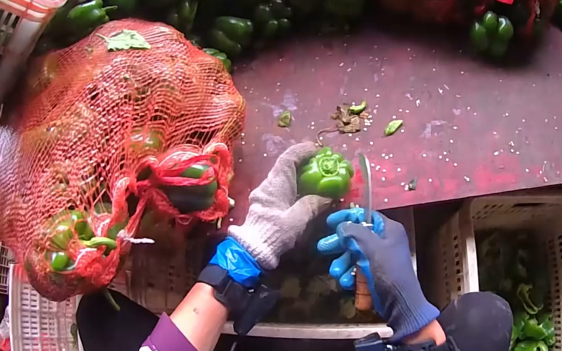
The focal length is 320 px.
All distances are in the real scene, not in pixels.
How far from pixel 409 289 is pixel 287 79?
1.366 ft

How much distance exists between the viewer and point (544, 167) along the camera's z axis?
1.282 feet

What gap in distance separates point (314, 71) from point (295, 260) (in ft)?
1.21

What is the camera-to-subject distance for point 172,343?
11.08 inches

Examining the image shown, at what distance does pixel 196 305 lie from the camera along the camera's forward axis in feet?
1.05

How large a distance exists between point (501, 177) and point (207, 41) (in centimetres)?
56.1

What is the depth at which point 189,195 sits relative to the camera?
39.9 cm

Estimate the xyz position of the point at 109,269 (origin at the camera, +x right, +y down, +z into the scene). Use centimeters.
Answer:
(-20.2, 10.0, 32.3)

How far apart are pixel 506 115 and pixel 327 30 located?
37.1cm

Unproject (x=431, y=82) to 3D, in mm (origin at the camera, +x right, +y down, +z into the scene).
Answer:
(252, -169, 498)

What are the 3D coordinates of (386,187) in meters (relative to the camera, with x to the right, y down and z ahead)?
(0.148, 0.015, 0.436)

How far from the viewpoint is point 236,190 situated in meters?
0.49

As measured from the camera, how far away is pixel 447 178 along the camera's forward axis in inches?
16.41

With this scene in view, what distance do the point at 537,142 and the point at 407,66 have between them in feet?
0.88

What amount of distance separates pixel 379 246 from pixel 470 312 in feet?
0.43

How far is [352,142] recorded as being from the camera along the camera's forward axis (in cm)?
48.0

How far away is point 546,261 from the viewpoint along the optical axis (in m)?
0.58

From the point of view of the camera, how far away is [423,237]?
0.70 meters
